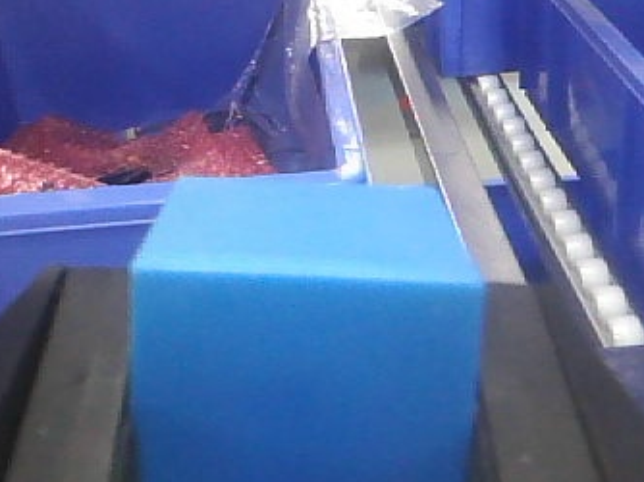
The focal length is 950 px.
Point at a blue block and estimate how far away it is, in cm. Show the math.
Position in the image: (309, 317)
Edges: (134, 381), (475, 385)
Size in the image = sqrt((475 - 134)^2 + (385 - 381)^2) = 341 px
Actual size ≈ 3.3 cm
Depth = focal length * actual size / size in the image = 950 * 3.3 / 341 = 9.2 cm
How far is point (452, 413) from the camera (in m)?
0.09
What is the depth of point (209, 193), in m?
0.10
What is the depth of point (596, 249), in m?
0.78
